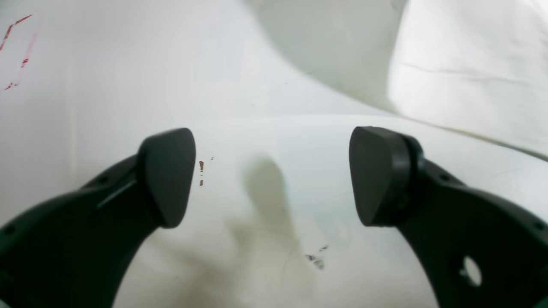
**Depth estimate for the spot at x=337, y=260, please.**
169 millimetres

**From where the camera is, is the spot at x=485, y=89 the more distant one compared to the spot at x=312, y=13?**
no

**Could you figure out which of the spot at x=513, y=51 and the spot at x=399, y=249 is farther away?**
the spot at x=513, y=51

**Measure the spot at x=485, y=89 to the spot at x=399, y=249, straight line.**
159 millimetres

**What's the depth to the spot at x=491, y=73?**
202 millimetres

